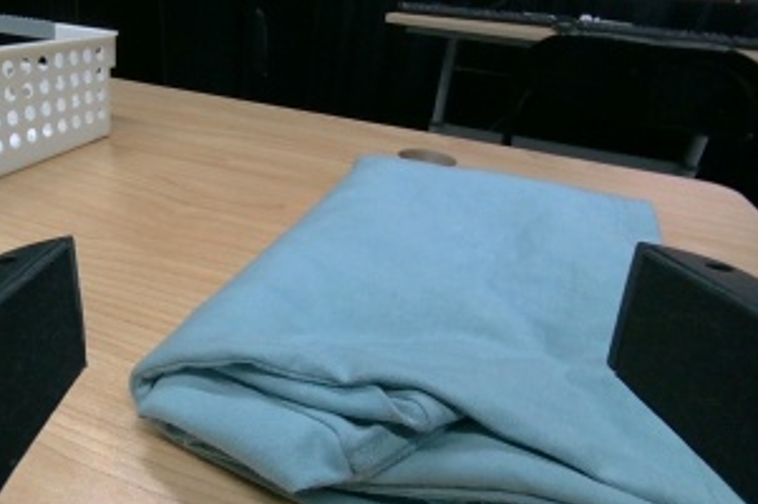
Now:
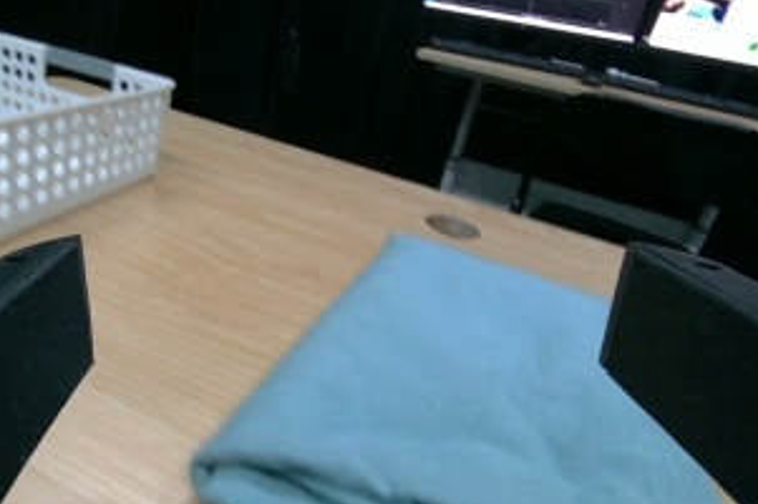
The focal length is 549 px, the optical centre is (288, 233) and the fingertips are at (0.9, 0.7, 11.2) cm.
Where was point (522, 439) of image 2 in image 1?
[503, 323]
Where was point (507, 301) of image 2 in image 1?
[482, 199]
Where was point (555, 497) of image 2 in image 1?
[542, 373]
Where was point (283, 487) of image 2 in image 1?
[231, 388]
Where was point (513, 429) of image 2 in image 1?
[492, 315]
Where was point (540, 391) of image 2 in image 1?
[521, 277]
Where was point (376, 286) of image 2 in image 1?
[342, 200]
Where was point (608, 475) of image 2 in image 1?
[601, 347]
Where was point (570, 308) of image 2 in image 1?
[551, 200]
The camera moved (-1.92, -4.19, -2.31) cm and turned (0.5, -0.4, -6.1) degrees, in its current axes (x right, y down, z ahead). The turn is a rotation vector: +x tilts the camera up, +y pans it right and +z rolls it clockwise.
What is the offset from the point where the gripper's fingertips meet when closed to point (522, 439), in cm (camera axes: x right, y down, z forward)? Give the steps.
In image 1: (503, 323)
Lens distortion: small
With the camera's turn undone = (503, 323) rotated by (-0.5, 0.4, 6.1) degrees = (497, 351)
Parallax in y = 351 − 439 = -88 px
Pixels from centre = 351 − 233 = 118 px
Depth = (focal length × move down − pixels from centre × move ahead) / parallax = (549 × (-4.19) − 118 × (-2.31)) / (-88) = (-2300.31 − (-272.58)) / (-88) = -2027.73 / (-88) = 23.0 cm
Right of the camera = (x − centre x) × depth / focal length = (522 − 288) × 23.0 / 549 = 9.8 cm
Down from the camera = (y − centre y) × depth / focal length = (439 − 233) × 23.0 / 549 = 8.6 cm
Offset = (right, down, depth) − fingertips = (9.8, 8.6, 23.0) − (0.9, 0.7, 11.2) = (8.9, 7.9, 11.8) cm
Between the fingers? no
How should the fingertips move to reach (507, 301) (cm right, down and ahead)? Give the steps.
In image 1: (482, 199)
Lens distortion: small
With the camera's turn undone = (482, 199) rotated by (-0.5, 0.4, 6.1) degrees = (489, 225)
Parallax in y = 225 − 301 = -76 px
Pixels from centre = 225 − 233 = -8 px
Depth = (focal length × move down − pixels from centre × move ahead) / parallax = (549 × (-4.19) − (-8) × (-2.31)) / (-76) = (-2300.31 − 18.48) / (-76) = -2318.79 / (-76) = 30.5 cm
Right of the camera = (x − centre x) × depth / focal length = (507 − 288) × 30.5 / 549 = 12.2 cm
Down from the camera = (y − centre y) × depth / focal length = (301 − 233) × 30.5 / 549 = 3.8 cm
Offset = (right, down, depth) − fingertips = (12.2, 3.8, 30.5) − (0.9, 0.7, 11.2) = (11.3, 3.1, 19.3) cm
Between the fingers? no
